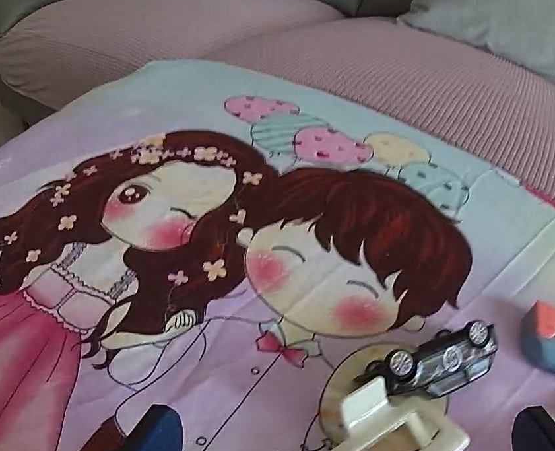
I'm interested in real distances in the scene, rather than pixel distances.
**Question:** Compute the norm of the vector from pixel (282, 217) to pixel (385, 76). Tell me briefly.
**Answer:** ~323 millimetres

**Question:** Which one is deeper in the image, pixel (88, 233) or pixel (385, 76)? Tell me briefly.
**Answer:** Pixel (385, 76) is further away.

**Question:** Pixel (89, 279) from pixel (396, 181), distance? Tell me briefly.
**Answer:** Somewhere around 218 millimetres.

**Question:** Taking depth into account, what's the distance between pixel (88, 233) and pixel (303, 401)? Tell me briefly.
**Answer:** Somewhere around 165 millimetres.

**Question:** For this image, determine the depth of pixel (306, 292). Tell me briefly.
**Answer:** Roughly 216 millimetres.

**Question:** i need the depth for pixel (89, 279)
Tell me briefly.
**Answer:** Maybe 214 millimetres.

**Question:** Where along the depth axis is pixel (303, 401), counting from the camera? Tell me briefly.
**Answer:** Somewhere near 174 millimetres.

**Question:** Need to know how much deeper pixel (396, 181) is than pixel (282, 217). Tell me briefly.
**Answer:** Depth difference is 39 millimetres.

